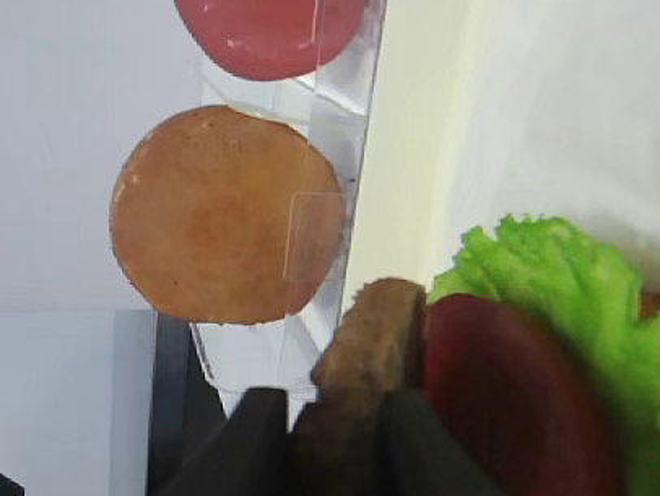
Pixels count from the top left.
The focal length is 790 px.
- Can you measure the patty @ (363, 342) to the tomato slice @ (517, 422) in millimetres? A rough figure will do. Answer in JSON.
- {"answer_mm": 46}
- Let me know the depth of the tomato slice @ (517, 422). (in millimetres) A rough figure will do. Answer in JSON.
- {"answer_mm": 156}
- Which is nearer to the camera, would you say: the surface at (239, 389) or the surface at (556, 439)? Answer in JSON.
- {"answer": "surface at (556, 439)"}
- Range to the patty @ (363, 342) in millimetres? A rough figure will do. Answer in JSON.
- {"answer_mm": 128}
- camera to the surface at (225, 195) longer than camera to the surface at (473, 10)? Answer in JSON.
- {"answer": true}
- Estimate the distance between the camera and the surface at (556, 181). (in millimetres) A rough figure will do. Answer in JSON.
- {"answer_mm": 197}
